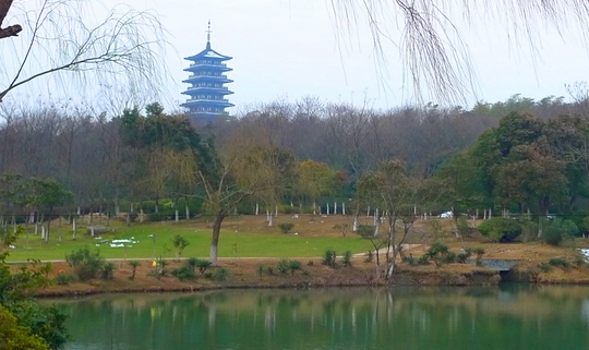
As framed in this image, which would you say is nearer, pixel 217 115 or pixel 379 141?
pixel 379 141

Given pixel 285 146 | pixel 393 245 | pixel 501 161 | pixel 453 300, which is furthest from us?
pixel 285 146

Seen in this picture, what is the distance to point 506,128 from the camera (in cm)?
3537

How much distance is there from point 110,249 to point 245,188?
4.20 meters

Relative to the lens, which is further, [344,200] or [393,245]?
[344,200]

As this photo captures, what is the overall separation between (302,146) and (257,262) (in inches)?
710

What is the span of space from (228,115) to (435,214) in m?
17.9

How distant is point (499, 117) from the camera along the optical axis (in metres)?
43.8

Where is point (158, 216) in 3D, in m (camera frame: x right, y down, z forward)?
(-4.68, 1.42, 37.49)

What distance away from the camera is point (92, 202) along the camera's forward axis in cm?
3616

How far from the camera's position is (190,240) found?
32266 mm

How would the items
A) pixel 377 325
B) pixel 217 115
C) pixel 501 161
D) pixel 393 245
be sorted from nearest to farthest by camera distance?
pixel 377 325 < pixel 393 245 < pixel 501 161 < pixel 217 115

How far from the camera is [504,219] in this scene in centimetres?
3386

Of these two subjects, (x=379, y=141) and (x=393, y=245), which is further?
(x=379, y=141)

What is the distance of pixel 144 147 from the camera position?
35259 mm

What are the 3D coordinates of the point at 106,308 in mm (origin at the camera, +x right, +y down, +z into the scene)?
(-3686, 2604, 21489)

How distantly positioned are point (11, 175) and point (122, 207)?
341 inches

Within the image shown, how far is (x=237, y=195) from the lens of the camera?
3006cm

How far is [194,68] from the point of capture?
211 ft

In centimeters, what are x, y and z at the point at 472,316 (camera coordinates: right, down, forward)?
(357, 284, 2132)

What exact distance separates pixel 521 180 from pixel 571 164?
2496 mm

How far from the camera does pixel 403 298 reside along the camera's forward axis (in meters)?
25.2

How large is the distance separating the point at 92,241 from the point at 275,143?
7.30m
